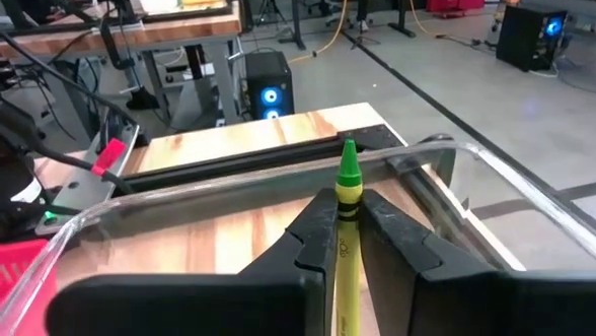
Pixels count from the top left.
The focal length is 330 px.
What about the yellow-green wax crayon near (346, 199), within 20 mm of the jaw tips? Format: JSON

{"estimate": true}

